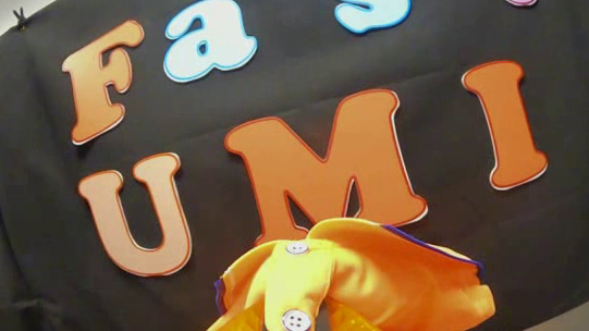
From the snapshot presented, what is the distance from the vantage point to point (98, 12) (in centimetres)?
90.8

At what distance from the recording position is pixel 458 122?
0.76 metres

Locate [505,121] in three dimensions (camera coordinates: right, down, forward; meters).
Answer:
(0.518, -0.117, 0.742)

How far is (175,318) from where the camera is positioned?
804mm

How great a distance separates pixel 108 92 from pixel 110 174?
269mm

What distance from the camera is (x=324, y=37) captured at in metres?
0.81

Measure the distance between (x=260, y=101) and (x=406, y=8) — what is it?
0.47 m

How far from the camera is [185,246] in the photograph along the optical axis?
0.81 meters

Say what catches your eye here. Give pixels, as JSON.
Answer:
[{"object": "orange garment", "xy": [383, 283]}]

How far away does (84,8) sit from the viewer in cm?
92.0

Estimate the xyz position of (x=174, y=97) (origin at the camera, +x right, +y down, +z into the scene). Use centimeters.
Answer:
(-30.5, -19.6, 84.2)

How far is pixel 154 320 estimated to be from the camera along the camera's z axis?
812mm

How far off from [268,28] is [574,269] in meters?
1.12

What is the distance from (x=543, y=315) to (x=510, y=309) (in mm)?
134

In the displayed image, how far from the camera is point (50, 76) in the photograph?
908 millimetres
